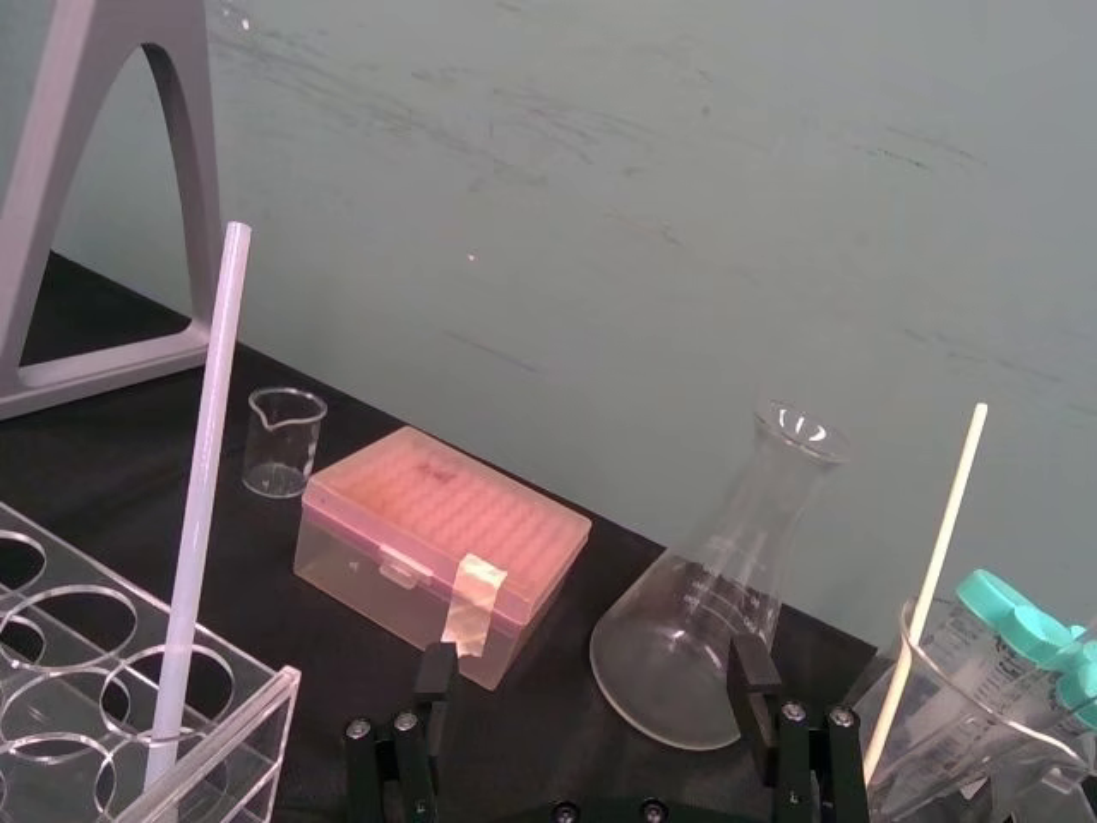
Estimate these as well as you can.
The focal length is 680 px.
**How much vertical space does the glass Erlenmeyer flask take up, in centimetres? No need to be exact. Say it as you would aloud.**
fifteen centimetres

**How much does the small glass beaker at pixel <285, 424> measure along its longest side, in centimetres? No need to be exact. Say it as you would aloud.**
six centimetres

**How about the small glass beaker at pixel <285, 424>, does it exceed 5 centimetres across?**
no

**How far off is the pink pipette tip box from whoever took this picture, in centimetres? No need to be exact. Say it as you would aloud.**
twenty-nine centimetres

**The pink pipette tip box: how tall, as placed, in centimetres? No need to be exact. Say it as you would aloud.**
five centimetres

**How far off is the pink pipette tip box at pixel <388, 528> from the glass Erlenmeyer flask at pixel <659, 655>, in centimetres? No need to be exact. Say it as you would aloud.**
fifteen centimetres

